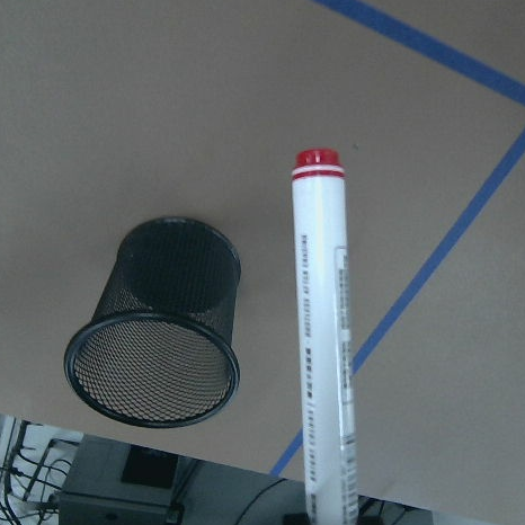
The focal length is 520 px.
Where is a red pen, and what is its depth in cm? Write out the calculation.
Pixel: (321, 330)
Opposite edges: (300, 341), (351, 339)
Size in the image = √((351 − 300)² + (341 − 339)²) = 51 px
Actual size ≈ 1.3 cm
Distance from the camera = focal length × actual size / size in the image = 520 × 1.3 / 51 = 13.3 cm
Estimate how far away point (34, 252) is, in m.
0.347
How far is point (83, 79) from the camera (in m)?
0.282
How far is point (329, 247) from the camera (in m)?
0.130
